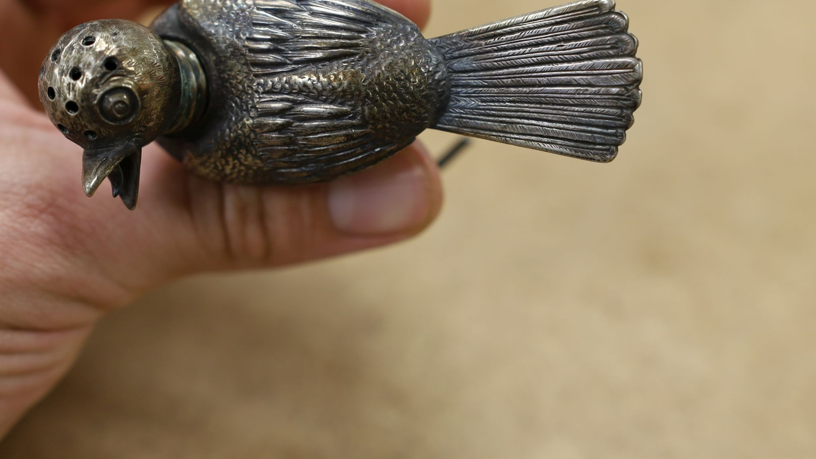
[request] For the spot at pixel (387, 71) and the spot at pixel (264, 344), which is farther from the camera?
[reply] That would be the spot at pixel (264, 344).
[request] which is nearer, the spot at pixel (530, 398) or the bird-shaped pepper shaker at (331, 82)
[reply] The bird-shaped pepper shaker at (331, 82) is in front.
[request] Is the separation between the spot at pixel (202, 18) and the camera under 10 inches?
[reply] Yes
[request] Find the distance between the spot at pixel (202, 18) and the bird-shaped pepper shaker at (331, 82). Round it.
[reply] Around 1 inch, point to point.
